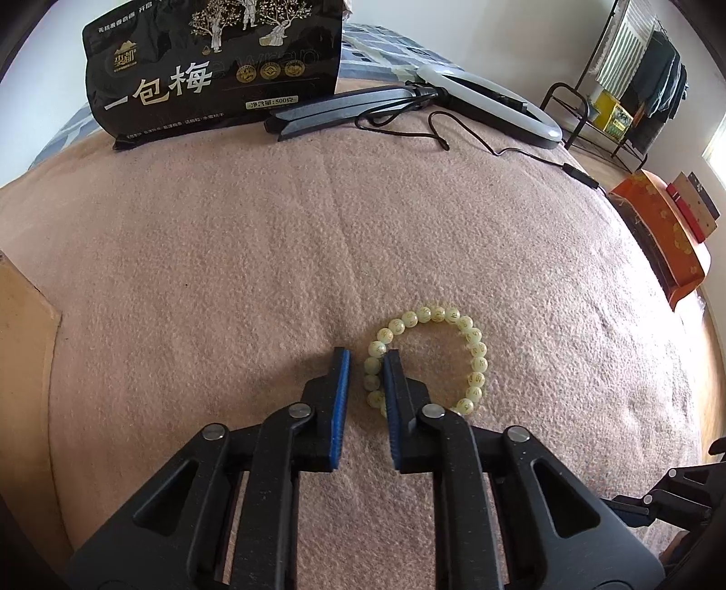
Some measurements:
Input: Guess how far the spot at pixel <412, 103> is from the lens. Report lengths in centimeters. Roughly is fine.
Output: The depth is 25 cm.
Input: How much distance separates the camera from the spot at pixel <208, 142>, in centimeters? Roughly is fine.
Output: The camera is 18 cm from the spot at pixel <208, 142>.
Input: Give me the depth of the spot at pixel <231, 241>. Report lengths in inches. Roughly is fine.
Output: About 5 in from the camera.
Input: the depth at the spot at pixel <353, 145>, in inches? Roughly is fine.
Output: 8 in, roughly.
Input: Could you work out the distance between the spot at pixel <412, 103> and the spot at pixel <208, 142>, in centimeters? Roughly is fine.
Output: 20 cm
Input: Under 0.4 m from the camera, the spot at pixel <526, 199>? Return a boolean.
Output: true
